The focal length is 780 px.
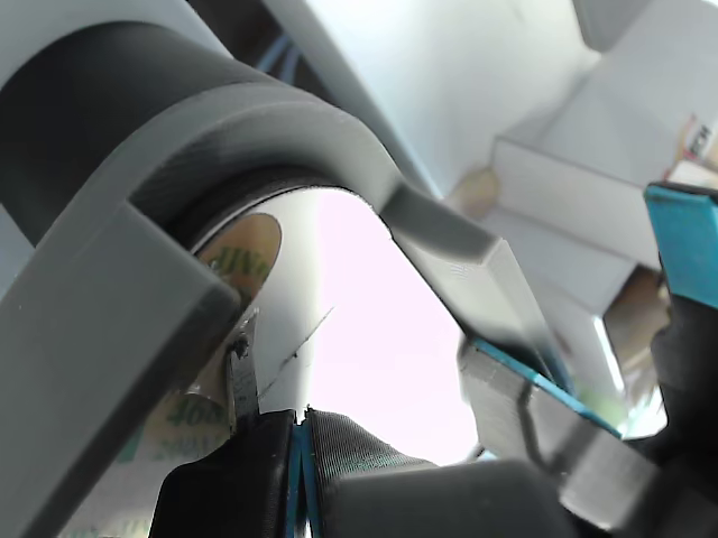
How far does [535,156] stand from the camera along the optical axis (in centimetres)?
30.5

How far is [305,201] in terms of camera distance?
4.14 inches

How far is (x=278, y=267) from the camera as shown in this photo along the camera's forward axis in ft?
0.353

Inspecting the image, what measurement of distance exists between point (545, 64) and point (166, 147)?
10.00 inches

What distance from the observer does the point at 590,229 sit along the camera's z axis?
30.7 cm

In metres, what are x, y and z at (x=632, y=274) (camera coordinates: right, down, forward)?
(0.108, -0.005, 0.306)

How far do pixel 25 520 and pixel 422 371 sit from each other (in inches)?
3.71

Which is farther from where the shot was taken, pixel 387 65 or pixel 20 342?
pixel 387 65

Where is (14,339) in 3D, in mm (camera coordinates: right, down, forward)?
(-45, 7, 88)

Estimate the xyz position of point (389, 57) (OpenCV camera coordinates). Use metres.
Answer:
(0.006, -0.077, 0.249)

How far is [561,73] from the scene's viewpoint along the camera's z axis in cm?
32.7

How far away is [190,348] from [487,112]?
9.52 inches

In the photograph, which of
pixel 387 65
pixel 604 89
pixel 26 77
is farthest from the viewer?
pixel 604 89

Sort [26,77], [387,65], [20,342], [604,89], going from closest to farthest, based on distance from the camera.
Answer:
[20,342], [26,77], [387,65], [604,89]

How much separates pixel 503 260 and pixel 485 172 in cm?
20.2

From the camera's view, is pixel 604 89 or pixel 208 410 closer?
pixel 208 410

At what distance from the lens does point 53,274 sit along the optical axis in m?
0.090

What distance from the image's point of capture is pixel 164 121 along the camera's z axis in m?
0.098

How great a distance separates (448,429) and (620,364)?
0.211 metres

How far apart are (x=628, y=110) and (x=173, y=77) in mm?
266

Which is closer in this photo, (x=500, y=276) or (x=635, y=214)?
(x=500, y=276)

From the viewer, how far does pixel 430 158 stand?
0.290 meters

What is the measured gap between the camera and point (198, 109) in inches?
3.92
